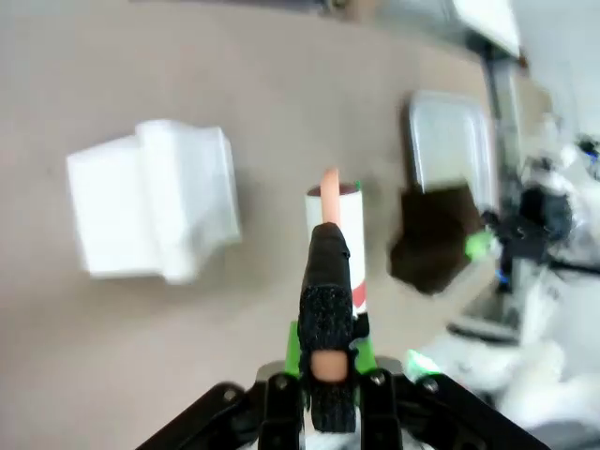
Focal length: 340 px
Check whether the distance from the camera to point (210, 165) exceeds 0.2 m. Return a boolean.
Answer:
True
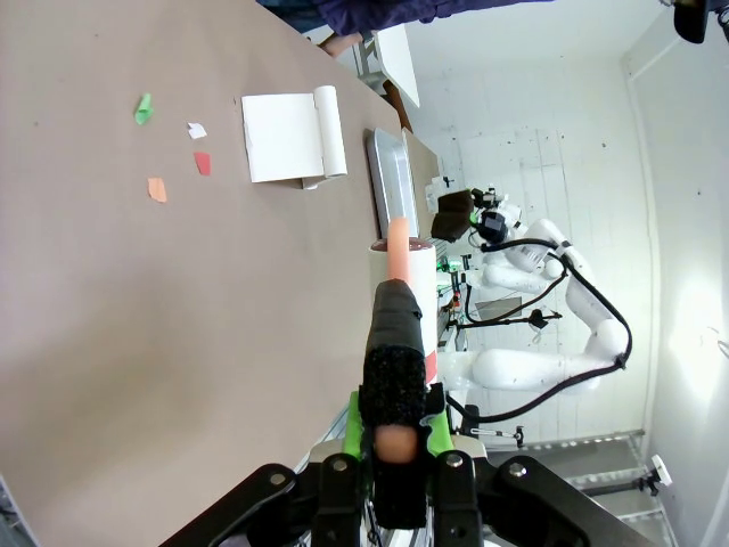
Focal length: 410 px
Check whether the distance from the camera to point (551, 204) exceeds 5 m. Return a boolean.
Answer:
False
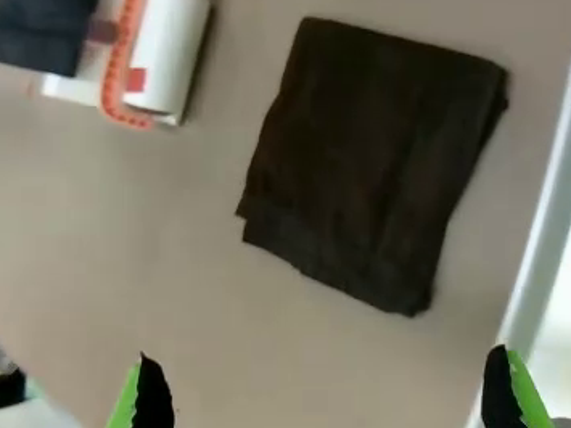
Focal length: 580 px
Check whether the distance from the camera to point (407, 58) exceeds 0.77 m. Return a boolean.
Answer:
False
